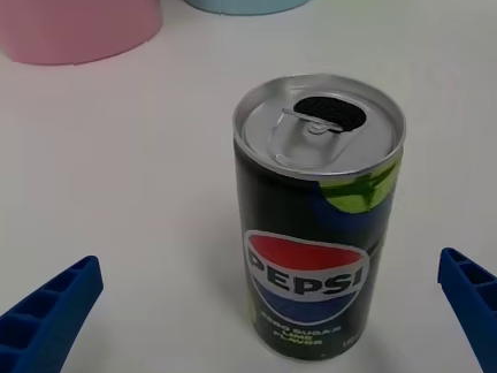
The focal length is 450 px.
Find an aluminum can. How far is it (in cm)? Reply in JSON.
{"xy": [319, 211], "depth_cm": 12.5}
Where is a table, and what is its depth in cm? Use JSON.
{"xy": [459, 80], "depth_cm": 34.5}
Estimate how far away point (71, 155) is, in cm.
28.5
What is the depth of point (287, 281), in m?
0.149
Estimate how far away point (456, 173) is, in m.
0.264
